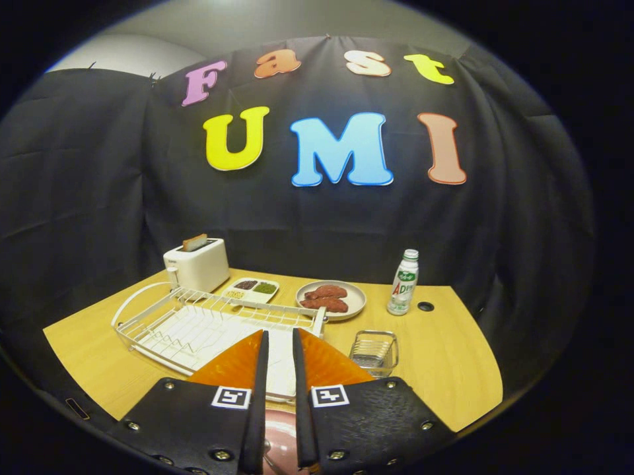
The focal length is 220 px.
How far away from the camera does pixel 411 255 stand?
0.489 m

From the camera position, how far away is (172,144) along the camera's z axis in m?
0.783

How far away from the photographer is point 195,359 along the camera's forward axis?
306mm

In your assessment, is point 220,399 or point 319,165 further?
point 319,165

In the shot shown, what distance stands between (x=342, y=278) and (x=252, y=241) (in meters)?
0.380

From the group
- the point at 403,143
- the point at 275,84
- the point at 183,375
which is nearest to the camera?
the point at 183,375

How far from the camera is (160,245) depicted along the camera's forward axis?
888mm

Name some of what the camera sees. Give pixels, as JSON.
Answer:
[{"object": "pink plate", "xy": [279, 432]}]

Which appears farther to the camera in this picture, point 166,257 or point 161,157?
point 161,157

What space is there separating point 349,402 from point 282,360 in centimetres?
35.3

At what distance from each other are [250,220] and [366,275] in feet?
1.616

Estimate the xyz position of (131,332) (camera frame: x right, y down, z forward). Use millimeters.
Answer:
(-427, 258, 318)

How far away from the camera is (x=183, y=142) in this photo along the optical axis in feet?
2.541

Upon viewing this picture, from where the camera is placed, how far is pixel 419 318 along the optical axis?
1.639ft

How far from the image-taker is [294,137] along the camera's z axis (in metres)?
0.706

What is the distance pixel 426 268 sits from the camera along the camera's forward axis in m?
0.700

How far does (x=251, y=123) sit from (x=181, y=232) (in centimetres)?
64.0

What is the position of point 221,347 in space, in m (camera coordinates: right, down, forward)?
(-0.188, 0.261, 0.359)
